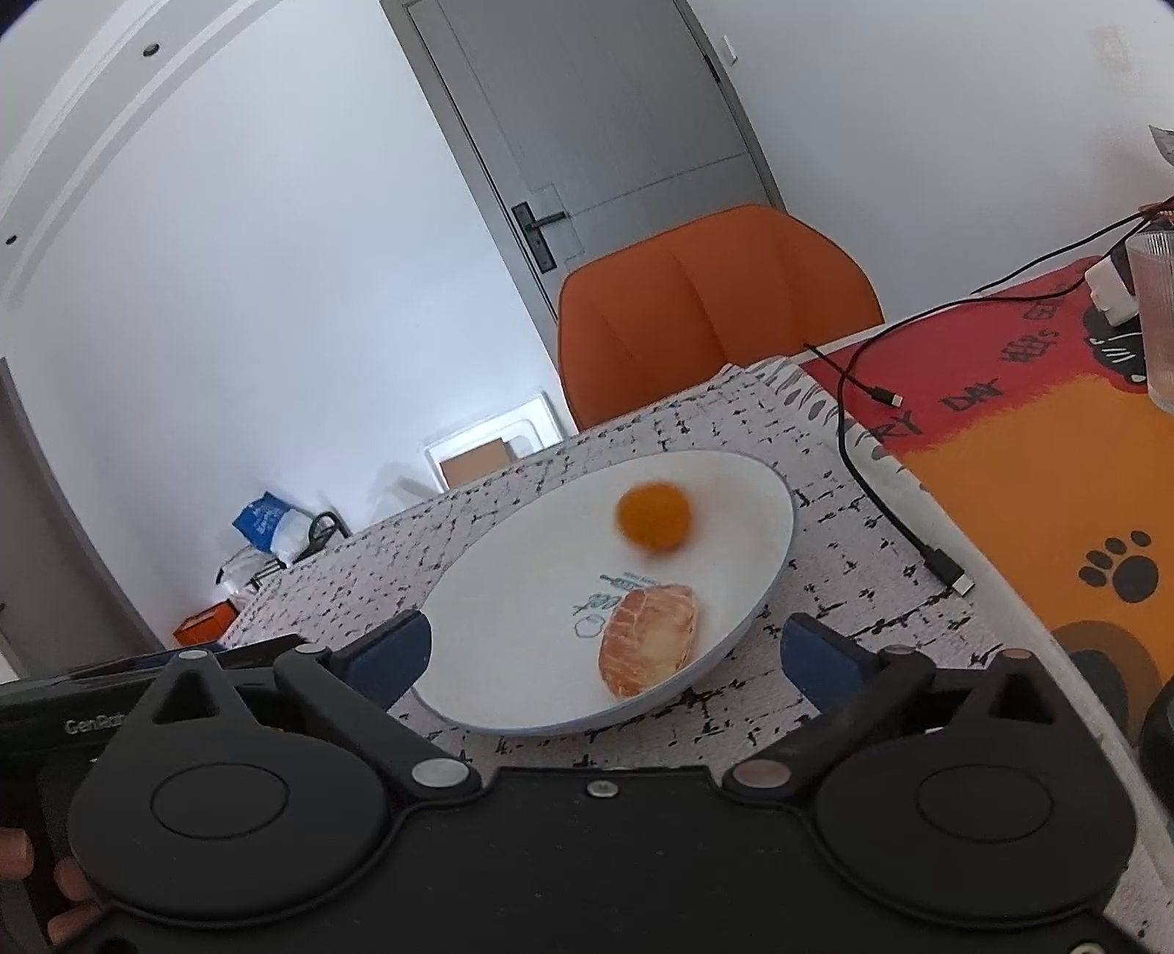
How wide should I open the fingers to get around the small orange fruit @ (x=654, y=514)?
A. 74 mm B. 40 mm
B. 40 mm
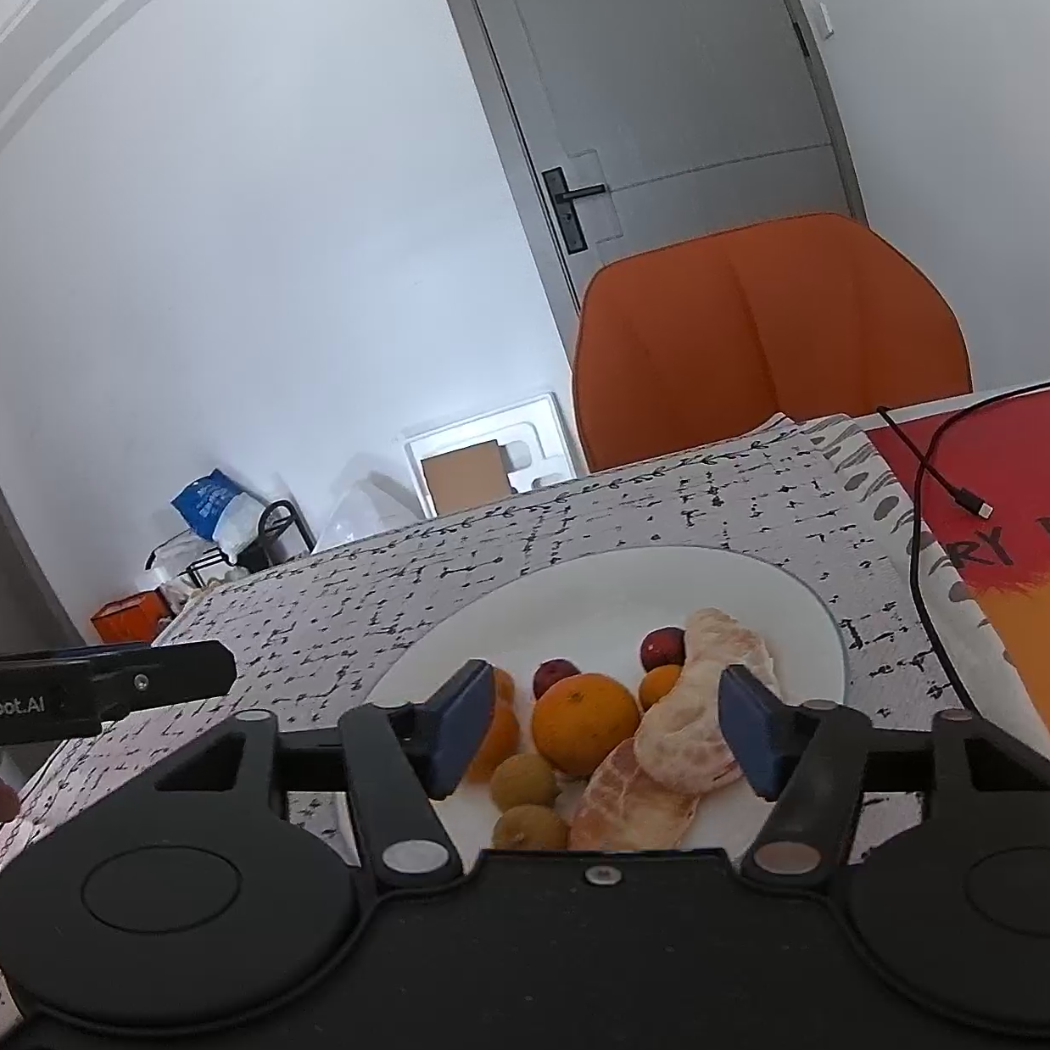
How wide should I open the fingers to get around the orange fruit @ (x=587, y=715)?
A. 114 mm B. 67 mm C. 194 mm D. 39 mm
D. 39 mm
